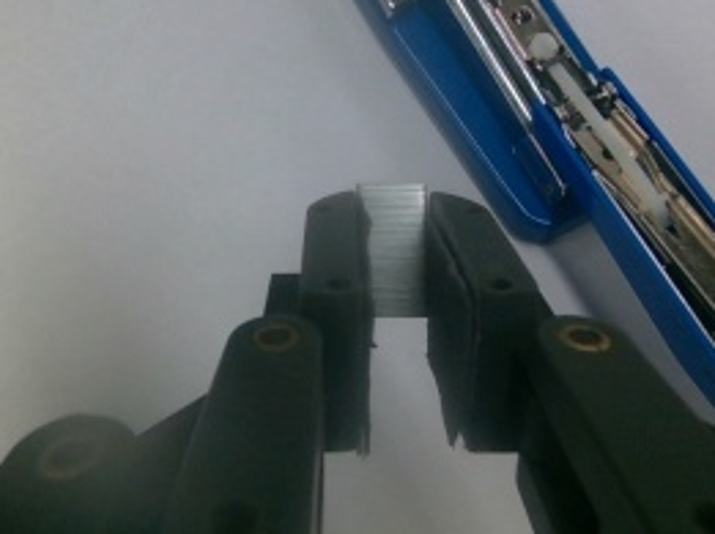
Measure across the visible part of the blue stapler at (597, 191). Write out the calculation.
Physical span ≈ 4.4 cm
Endpoints: (534, 240), (665, 141)
Span in the image = √((665 - 534)² + (240 - 141)²) = 164 px
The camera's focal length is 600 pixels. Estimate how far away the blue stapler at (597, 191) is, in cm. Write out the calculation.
Depth = focal length · physical span / span in the image = 600 · 4.4 / 164 = 16.1 cm
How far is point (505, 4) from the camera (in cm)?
17.3
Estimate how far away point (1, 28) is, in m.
0.21
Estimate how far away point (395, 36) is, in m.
0.20
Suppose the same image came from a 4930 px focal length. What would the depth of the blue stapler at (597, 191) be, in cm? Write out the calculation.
Depth = focal length · physical span / span in the image = 4930 · 4.4 / 164 = 132.3 cm
